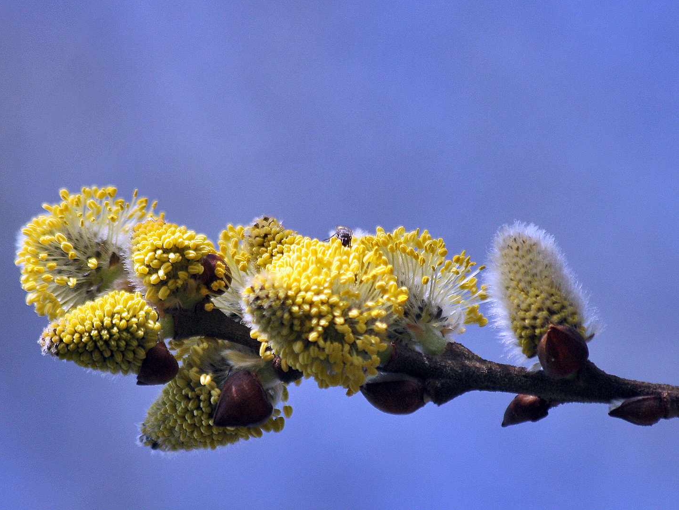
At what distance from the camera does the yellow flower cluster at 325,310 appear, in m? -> 0.12 m
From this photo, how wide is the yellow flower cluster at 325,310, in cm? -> 2 cm
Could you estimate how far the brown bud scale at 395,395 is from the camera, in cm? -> 13 cm
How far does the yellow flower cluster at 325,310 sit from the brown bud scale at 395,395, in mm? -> 20 mm
